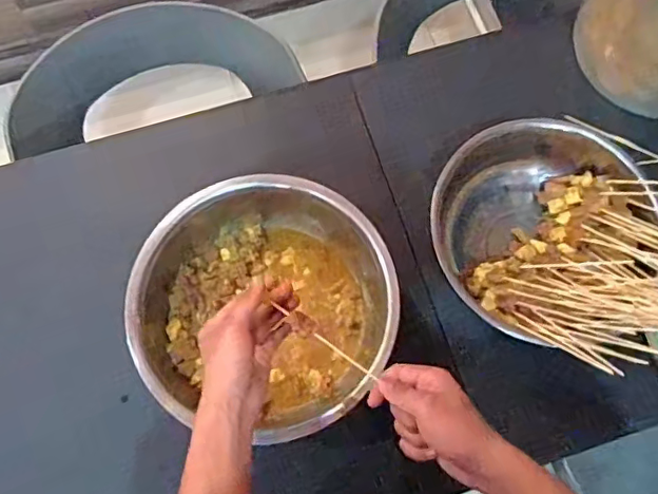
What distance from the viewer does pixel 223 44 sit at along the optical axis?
98.7 centimetres

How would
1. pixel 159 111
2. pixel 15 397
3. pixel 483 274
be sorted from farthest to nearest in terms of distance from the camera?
pixel 159 111 > pixel 15 397 > pixel 483 274

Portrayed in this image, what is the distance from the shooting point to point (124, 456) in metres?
0.873

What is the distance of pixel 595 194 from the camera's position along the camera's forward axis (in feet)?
2.477

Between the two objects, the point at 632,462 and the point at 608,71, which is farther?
the point at 632,462

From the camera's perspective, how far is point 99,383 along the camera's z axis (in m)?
0.893

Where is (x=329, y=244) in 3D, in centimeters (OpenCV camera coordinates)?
(0.1, -0.3, 76.9)

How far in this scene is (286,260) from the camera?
772 millimetres

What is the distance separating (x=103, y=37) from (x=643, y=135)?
2.704 ft

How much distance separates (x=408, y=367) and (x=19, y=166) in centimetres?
66.3

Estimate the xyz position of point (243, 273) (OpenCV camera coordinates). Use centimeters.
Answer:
(-10.9, 3.4, 75.7)

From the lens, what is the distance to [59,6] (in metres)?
1.496

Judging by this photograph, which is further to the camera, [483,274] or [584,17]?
[584,17]

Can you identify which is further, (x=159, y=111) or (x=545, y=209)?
(x=159, y=111)

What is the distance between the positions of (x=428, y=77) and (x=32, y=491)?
813 mm

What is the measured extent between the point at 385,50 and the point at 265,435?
62.0 centimetres

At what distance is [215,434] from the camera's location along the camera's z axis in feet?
1.600

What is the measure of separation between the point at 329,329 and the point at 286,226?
14.6 centimetres

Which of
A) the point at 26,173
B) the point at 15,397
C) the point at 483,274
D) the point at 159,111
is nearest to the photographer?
the point at 483,274

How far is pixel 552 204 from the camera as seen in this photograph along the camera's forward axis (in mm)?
784

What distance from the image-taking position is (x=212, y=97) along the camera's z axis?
1009mm

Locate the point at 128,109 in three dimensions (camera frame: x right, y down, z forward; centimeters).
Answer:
(-32.5, -22.3, 96.4)

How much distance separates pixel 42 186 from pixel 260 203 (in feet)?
1.179
